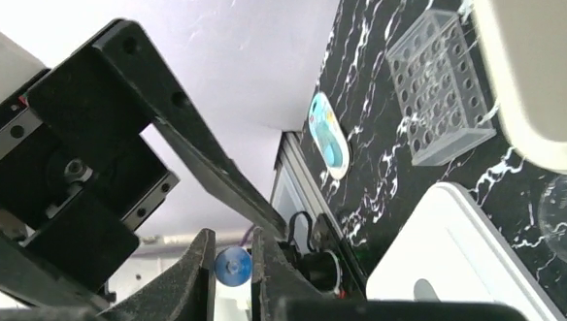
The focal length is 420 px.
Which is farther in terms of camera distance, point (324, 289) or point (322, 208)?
point (322, 208)

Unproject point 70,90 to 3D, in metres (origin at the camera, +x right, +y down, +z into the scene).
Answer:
(-0.097, -0.032, 0.188)

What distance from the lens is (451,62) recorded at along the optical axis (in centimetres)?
41.9

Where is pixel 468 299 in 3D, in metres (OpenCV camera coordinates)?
(0.170, 0.129, 0.390)

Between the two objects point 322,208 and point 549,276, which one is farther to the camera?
point 322,208

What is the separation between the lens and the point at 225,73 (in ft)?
2.405

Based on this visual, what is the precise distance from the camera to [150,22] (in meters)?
0.644

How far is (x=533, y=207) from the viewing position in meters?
0.348

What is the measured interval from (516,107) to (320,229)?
532 mm

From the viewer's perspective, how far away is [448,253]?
1.366ft

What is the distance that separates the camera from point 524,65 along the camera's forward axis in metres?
0.201

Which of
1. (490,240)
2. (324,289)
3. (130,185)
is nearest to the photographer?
(130,185)

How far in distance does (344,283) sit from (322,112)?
0.895 feet

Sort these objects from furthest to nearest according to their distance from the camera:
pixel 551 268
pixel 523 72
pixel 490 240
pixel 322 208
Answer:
pixel 322 208, pixel 490 240, pixel 551 268, pixel 523 72

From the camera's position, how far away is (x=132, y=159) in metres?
0.228

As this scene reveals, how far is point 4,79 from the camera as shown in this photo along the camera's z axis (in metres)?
0.183

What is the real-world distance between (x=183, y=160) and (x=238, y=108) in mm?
576

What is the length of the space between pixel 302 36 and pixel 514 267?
50.8 cm

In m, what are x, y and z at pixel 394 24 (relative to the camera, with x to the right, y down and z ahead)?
(0.133, -0.163, 0.525)

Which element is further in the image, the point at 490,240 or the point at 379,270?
the point at 379,270

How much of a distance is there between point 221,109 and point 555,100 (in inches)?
24.66

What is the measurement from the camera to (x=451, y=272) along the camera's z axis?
410 mm

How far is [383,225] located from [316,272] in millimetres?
131
